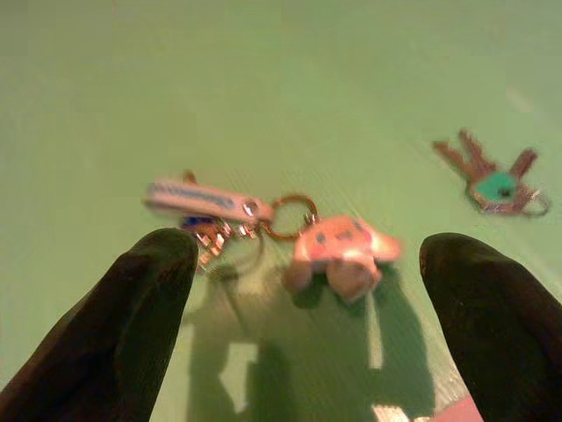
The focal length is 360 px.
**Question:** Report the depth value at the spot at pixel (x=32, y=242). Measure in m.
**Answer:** About 0.180 m.

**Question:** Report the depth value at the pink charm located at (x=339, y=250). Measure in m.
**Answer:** About 0.135 m.

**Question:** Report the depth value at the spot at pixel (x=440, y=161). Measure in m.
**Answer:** About 0.176 m.

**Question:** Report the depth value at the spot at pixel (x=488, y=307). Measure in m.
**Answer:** About 0.071 m.

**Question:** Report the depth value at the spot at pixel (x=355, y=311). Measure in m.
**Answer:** About 0.143 m.

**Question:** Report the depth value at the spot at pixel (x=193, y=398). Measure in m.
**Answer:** About 0.136 m.

